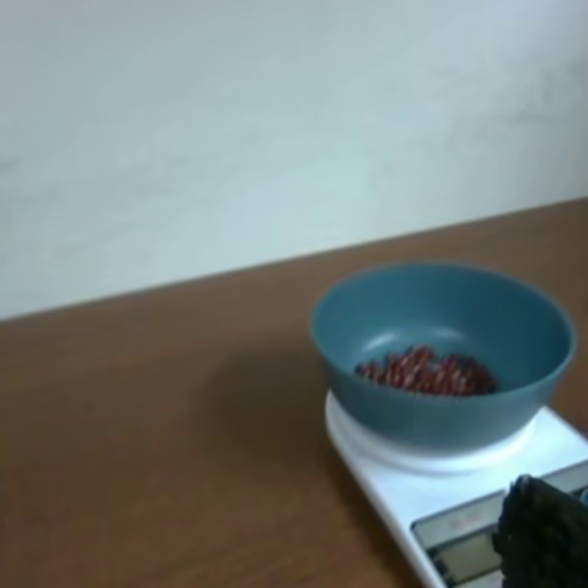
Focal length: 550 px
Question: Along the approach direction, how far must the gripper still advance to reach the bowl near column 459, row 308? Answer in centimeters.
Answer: 32.1 cm.

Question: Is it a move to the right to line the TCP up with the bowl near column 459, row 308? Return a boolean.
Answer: True

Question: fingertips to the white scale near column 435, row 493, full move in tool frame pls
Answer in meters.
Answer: Right by 0.113 m / down by 0.183 m / forward by 0.186 m.

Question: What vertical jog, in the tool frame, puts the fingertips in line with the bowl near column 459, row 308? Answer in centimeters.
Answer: Down by 12.1 cm.

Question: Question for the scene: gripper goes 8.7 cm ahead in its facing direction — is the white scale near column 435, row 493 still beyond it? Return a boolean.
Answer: True

